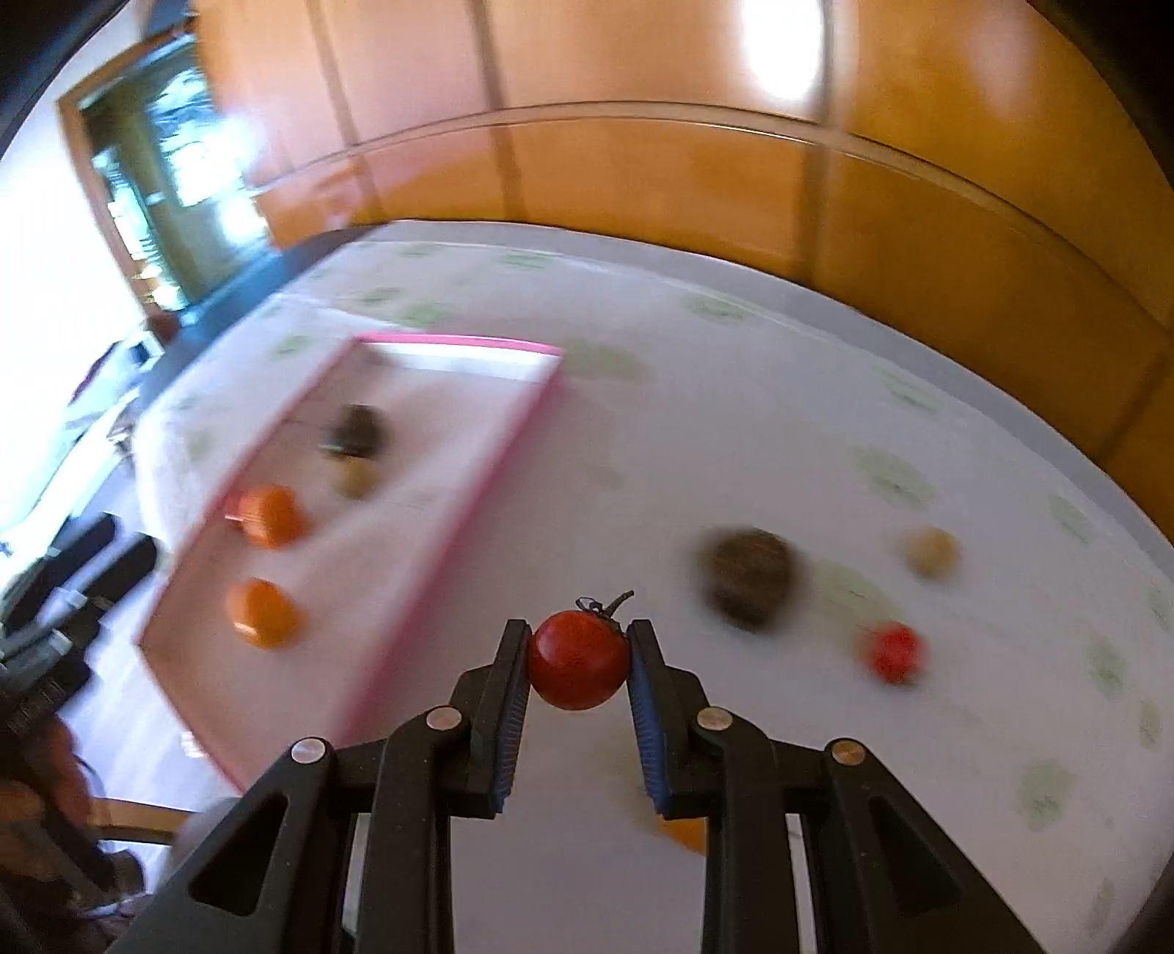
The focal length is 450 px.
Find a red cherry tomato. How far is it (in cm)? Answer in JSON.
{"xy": [578, 659], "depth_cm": 10.2}
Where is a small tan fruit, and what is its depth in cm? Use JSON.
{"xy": [930, 552], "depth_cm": 18.6}
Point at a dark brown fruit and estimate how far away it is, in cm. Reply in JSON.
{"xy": [749, 577], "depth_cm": 18.4}
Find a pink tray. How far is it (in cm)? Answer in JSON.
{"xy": [470, 500], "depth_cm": 21.1}
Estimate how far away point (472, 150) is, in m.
0.451
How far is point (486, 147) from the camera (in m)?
0.438
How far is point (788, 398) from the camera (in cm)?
27.0
